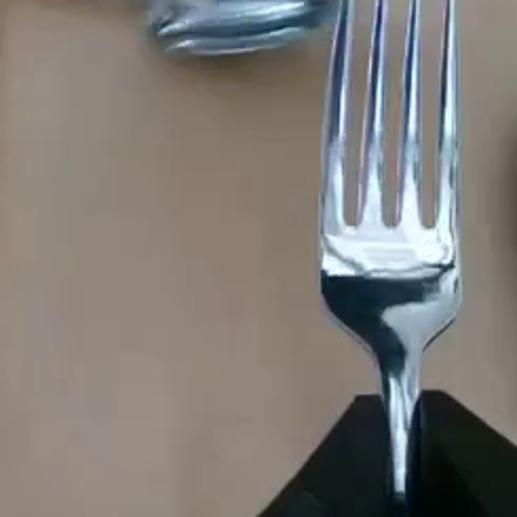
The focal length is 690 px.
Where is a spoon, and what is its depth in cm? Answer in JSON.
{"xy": [252, 3], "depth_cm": 20.2}
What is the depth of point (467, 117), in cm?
21.0
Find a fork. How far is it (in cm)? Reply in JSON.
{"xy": [366, 294], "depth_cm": 10.7}
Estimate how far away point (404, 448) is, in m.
0.09
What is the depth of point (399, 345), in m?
0.10
